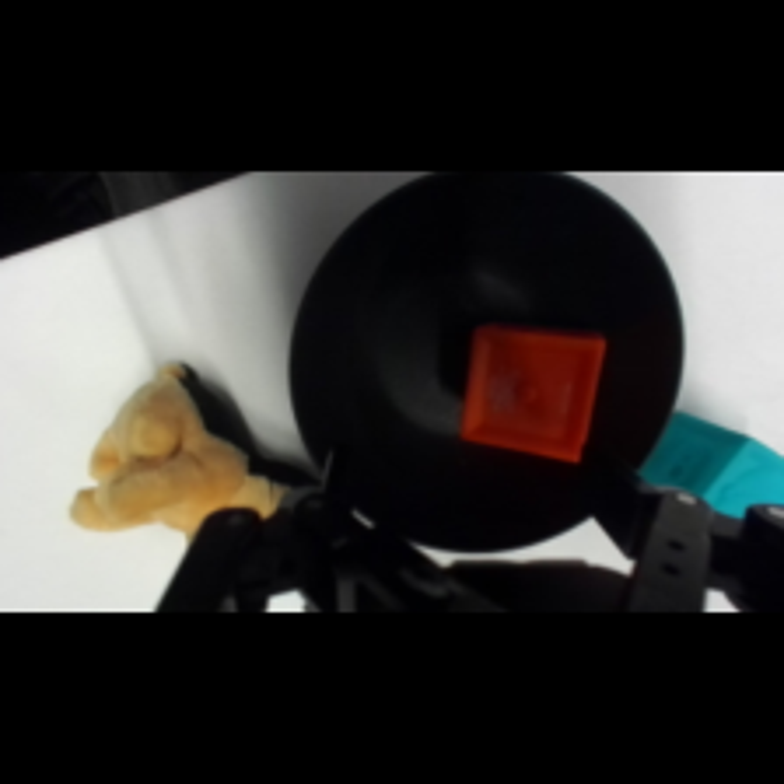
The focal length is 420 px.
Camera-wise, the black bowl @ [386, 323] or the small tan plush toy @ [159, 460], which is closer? The small tan plush toy is the nearer one.
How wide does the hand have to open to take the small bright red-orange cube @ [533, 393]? It's about 5.5 cm across.
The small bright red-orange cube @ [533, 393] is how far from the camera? Its depth is about 19.9 cm.
